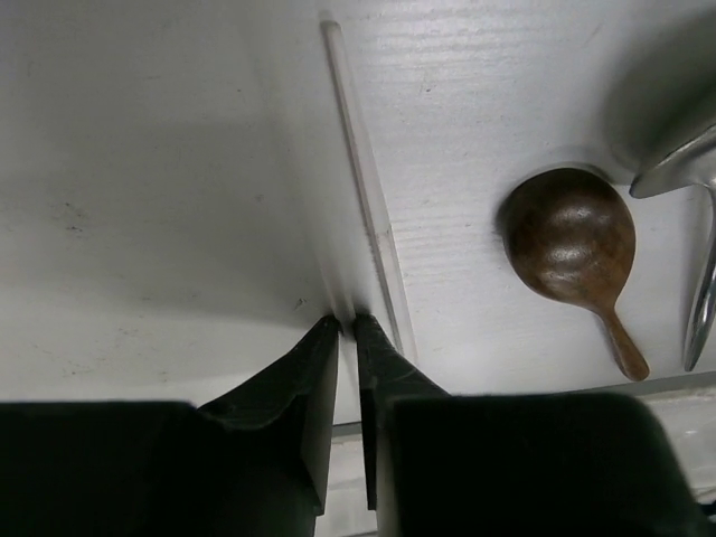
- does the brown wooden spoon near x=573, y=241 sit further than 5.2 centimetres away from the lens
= yes
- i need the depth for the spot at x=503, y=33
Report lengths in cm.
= 7.6
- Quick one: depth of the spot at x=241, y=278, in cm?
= 12.1
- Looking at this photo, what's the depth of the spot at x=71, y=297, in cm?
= 11.7
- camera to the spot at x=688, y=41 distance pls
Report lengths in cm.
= 8.1
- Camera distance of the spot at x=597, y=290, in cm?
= 12.5
